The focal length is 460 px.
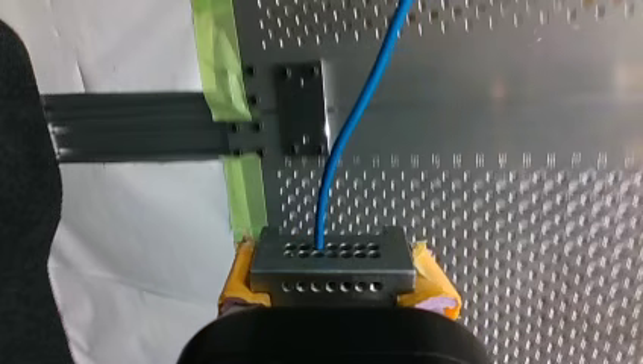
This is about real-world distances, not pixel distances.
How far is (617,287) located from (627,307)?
22 mm

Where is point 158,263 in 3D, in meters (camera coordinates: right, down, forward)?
(-0.226, 0.093, 0.626)

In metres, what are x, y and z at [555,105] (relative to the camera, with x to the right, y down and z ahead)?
(0.199, -0.077, 0.393)

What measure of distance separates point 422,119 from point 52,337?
0.678m

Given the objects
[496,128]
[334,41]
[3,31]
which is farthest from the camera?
[3,31]

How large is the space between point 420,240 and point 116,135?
15.89 inches

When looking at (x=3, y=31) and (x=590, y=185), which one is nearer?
(x=590, y=185)

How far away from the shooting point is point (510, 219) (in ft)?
1.429

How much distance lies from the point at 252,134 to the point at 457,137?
219mm

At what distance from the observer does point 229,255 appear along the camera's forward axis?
57.3cm

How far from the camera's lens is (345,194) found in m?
0.489

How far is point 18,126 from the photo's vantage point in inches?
23.11

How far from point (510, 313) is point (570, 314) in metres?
0.054

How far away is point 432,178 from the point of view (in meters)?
0.450

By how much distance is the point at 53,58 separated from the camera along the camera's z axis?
0.580 metres

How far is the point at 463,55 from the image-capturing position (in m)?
0.407

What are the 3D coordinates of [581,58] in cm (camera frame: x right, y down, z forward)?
(21.2, -11.2, 37.6)

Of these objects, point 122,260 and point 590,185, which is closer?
point 590,185

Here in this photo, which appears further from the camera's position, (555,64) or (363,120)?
(363,120)

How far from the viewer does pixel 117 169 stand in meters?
0.599

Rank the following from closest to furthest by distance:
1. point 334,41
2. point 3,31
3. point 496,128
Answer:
point 496,128 < point 334,41 < point 3,31

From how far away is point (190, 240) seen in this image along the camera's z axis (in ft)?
1.936

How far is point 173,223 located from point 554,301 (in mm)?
448
